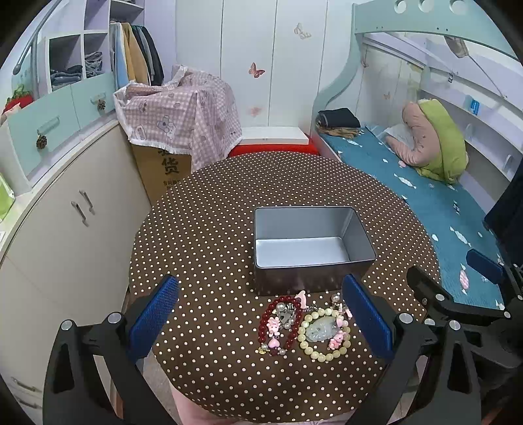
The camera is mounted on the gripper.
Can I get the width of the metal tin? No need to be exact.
approx. 0.12 m
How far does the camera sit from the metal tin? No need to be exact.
approx. 0.30 m
